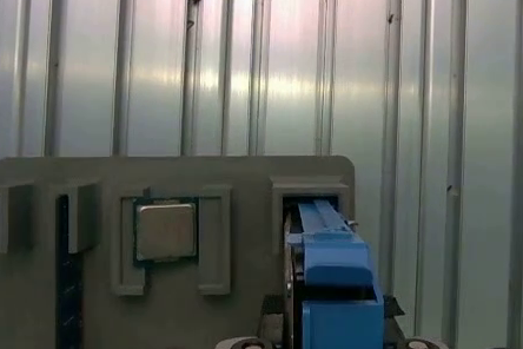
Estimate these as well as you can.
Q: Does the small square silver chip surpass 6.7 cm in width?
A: No.
